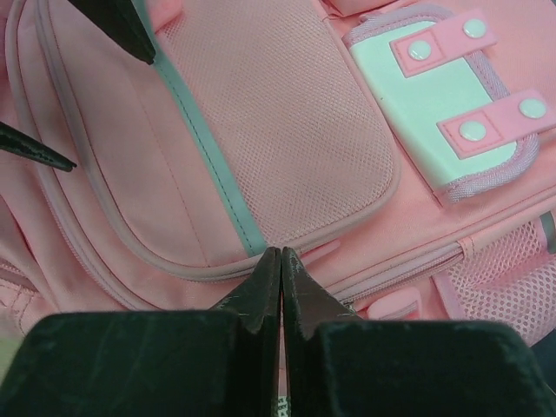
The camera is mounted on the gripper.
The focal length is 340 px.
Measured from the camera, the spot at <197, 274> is 0.165 m away.
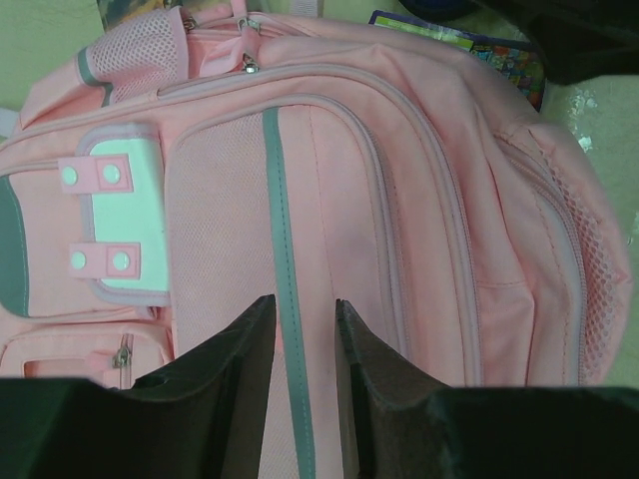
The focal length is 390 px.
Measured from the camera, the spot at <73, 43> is 0.367 m away.
